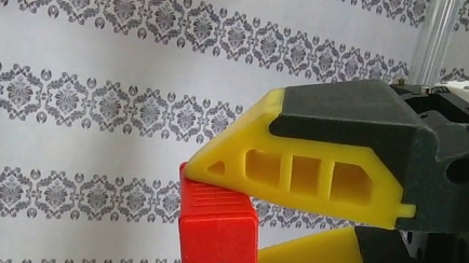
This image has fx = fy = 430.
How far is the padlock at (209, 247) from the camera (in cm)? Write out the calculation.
Actual span ≈ 2.0 cm
Edge pixels: (181, 247), (257, 247)
Span in pixels = 257 - 181 = 76 px
Depth = focal length × actual span / span in pixels = 430 × 2.0 / 76 = 11.3 cm
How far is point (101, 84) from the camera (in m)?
0.58
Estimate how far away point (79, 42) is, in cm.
55.8
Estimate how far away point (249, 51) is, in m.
0.66
